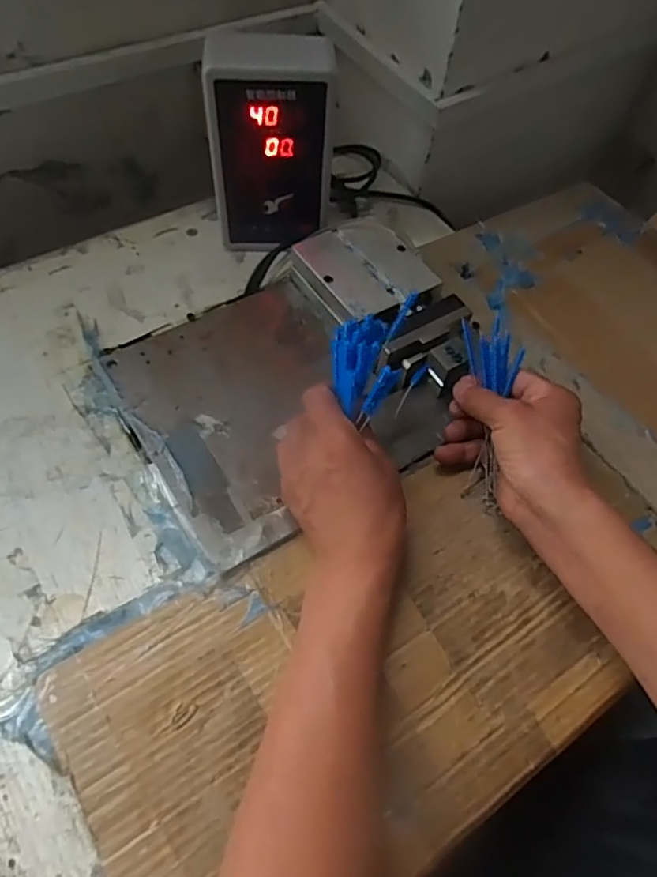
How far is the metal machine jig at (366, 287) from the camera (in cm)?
53.2
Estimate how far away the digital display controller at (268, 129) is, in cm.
53.3
